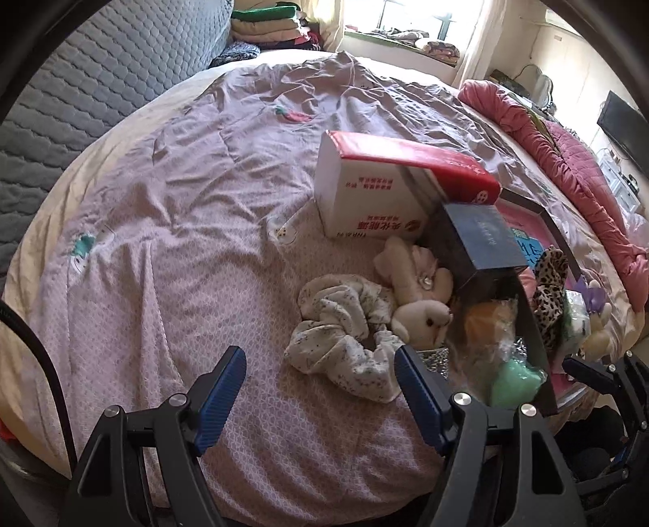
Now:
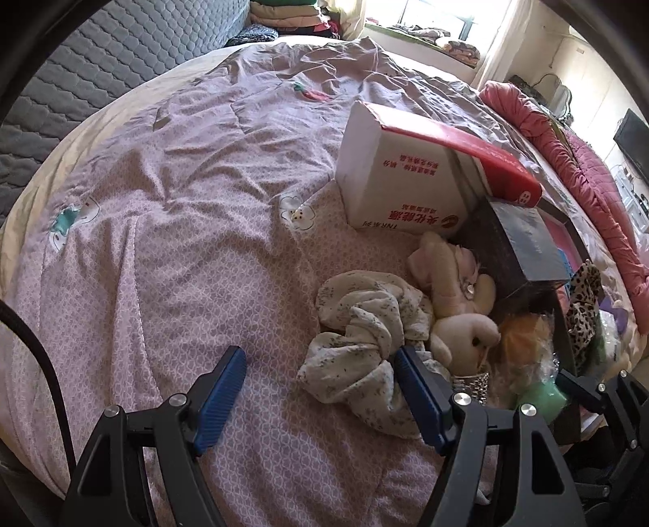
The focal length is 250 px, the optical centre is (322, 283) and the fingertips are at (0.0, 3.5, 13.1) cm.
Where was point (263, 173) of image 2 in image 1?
[252, 198]
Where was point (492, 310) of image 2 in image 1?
[451, 298]
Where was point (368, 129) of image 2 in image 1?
[332, 158]
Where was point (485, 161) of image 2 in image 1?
[437, 171]
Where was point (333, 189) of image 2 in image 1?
[312, 207]
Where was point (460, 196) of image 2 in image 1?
[417, 203]
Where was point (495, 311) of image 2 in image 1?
[455, 299]
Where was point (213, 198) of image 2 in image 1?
[213, 223]
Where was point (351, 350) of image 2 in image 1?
[319, 329]
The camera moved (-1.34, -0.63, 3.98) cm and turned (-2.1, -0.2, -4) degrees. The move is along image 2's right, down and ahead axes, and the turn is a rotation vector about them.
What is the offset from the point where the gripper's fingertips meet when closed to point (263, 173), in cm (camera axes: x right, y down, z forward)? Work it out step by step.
Match in image 1: (252, 198)
Lens distortion: too large to triangulate
Depth ≈ 18.9 cm
Right of the camera ≈ -4.9 cm
Down from the camera ≈ -9.1 cm
From the fingertips = (right, down, depth) - fingertips = (-4.9, -9.1, 18.9) - (0.0, 3.5, 13.1) = (-4.9, -12.6, 5.8) cm
Between the fingers? no
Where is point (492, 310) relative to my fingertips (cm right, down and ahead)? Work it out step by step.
Match in image 1: (451, 298)
Lens distortion: too large to triangulate
Depth ≈ 15.1 cm
Right of the camera ≈ 12.5 cm
Down from the camera ≈ 2.0 cm
From the fingertips = (right, down, depth) - fingertips = (12.5, 2.0, 15.1) - (0.0, 3.5, 13.1) = (12.5, -1.5, 2.0) cm
Between the fingers? no
